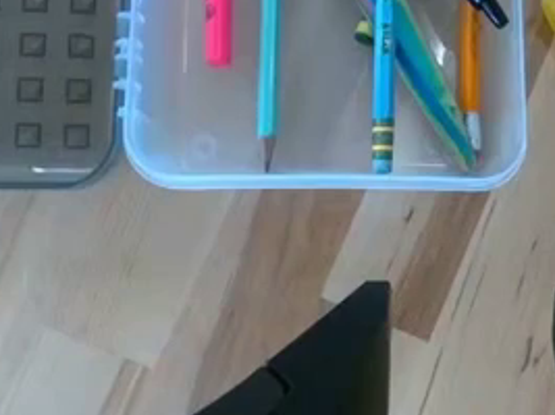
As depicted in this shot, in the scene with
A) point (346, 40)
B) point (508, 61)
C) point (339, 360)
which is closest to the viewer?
point (339, 360)

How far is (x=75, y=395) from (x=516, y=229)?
0.170m

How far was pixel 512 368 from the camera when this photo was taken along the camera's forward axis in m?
0.240

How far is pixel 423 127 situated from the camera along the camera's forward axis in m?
0.251

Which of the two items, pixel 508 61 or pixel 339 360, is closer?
pixel 339 360

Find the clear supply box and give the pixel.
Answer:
[325, 154]

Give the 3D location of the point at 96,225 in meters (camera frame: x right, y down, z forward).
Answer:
(-0.063, 0.006, 0.264)

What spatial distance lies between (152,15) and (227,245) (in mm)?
85

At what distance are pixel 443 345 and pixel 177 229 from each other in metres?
0.107

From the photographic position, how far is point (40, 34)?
10.65 inches

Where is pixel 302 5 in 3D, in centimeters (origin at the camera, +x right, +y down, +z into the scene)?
(1.0, -7.8, 26.2)

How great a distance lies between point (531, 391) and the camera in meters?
0.238

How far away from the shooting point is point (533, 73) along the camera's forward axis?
250 millimetres

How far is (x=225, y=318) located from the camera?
0.255 metres

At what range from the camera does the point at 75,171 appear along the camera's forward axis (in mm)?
264

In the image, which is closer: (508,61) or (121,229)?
(508,61)

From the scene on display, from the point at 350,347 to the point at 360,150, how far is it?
0.591 feet

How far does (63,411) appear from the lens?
25.8 centimetres
